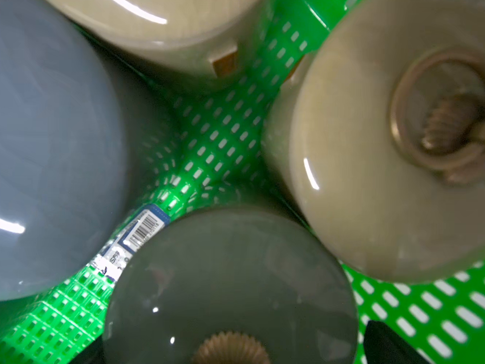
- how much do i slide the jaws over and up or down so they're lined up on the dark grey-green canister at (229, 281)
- left: 0.5 cm; up: 4.3 cm
